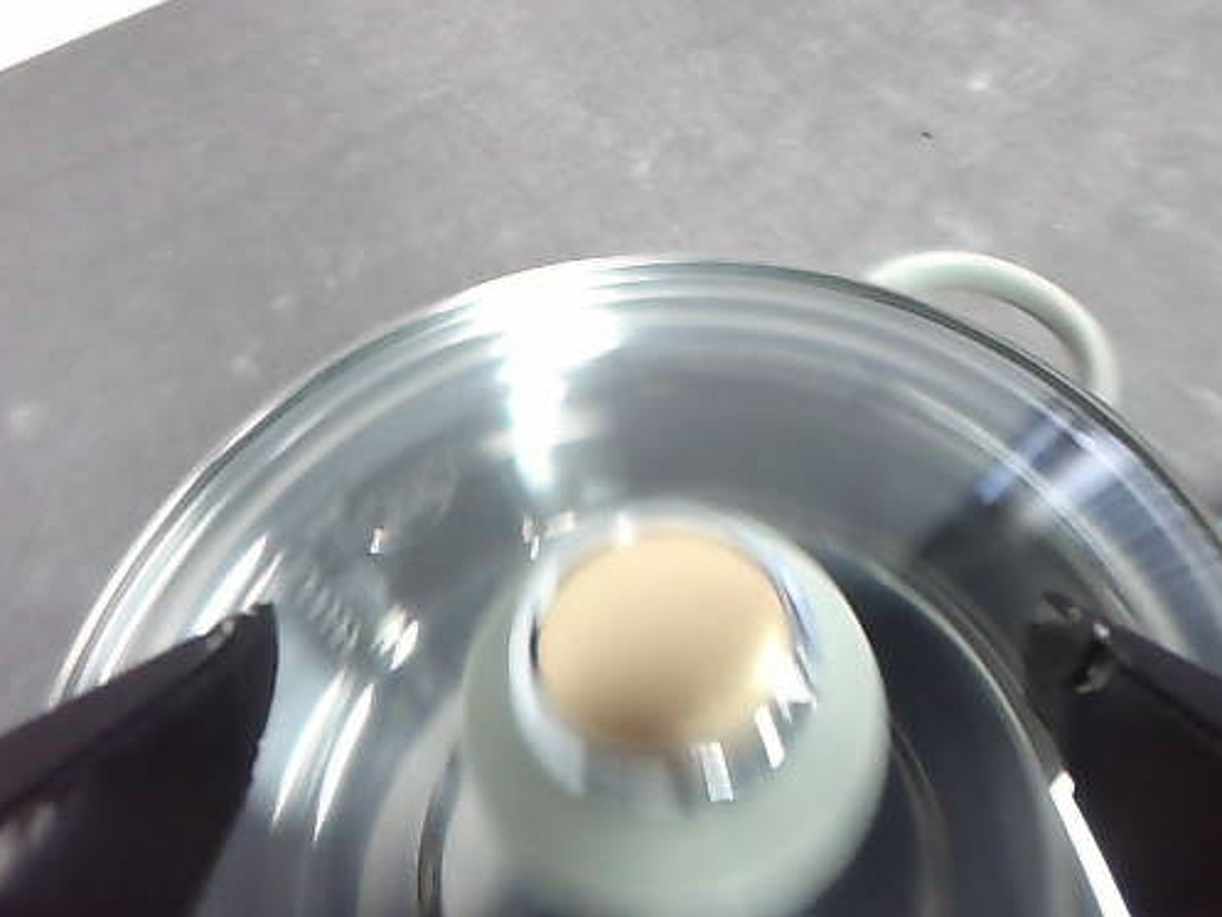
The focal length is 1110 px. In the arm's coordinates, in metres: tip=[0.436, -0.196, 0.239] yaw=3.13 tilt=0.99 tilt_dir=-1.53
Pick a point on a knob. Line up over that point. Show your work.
Knob: at (670, 706)
Going straight down, the gripper lands at: (674, 734)
Offset right in the image ≈ 0.000 m
Offset up in the image ≈ 0.004 m
Image right, in the arm's axes = (cos(yaw), sin(yaw)) = (cos(3.13), sin(3.13)) = (-1.000, 0.012)
Image up, in the arm's axes = (-sin(yaw), cos(yaw)) = (-0.012, -1.000)
Move = offset right * image right + offset up * image up = 0.000 * (-1.000, 0.012) + 0.004 * (-0.012, -1.000) = (0.000, -0.004) m
New position = tip + move = (0.436, -0.196) + (0.000, -0.004) = (0.436, -0.200) m
Length of the move = sqrt(0.000^2 + (-0.004)^2) = 0.004 m
Lined up before the move (within 0.02 m)? 0.004 < 0.02, so yes
